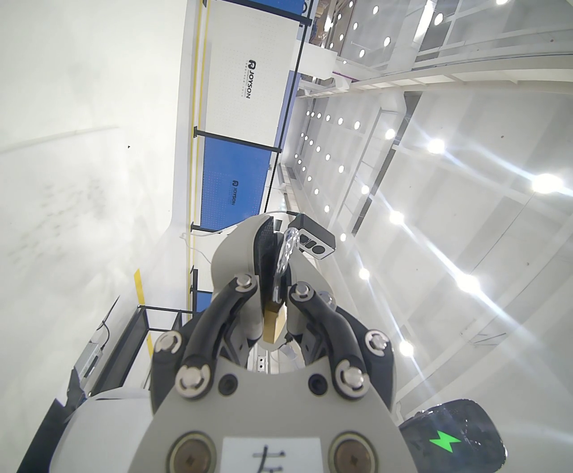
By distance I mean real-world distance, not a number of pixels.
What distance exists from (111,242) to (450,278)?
7873 mm

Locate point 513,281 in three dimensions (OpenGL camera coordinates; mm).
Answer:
(5514, -1059, -4632)

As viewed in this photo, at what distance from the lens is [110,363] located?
5.099ft

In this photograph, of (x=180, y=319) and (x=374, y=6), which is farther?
(x=374, y=6)

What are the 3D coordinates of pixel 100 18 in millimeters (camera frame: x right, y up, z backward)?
(-196, 240, -206)

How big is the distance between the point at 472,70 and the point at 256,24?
6.08 meters

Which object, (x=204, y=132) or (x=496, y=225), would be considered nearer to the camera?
(x=204, y=132)

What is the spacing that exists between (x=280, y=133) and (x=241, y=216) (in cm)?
136.1

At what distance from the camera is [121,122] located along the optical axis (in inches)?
11.85

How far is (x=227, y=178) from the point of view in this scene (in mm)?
3131

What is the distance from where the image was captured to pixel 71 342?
28.0 cm

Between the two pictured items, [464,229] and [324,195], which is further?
[324,195]

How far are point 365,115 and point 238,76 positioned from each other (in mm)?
8473

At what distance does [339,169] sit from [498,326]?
779.9 cm

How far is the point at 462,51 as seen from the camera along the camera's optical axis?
5520 mm

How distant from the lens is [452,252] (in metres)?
6.16

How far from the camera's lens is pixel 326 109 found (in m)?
10.84

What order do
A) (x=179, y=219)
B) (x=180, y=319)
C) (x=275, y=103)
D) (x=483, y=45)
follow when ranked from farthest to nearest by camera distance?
1. (x=483, y=45)
2. (x=179, y=219)
3. (x=275, y=103)
4. (x=180, y=319)

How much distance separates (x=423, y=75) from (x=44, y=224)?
8893mm

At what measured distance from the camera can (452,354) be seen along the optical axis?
5.57 metres

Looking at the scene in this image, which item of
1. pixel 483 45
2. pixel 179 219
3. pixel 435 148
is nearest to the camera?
pixel 179 219

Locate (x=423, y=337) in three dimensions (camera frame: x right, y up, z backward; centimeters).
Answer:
(451.3, -317.0, -648.7)

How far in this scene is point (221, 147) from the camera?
2895 mm
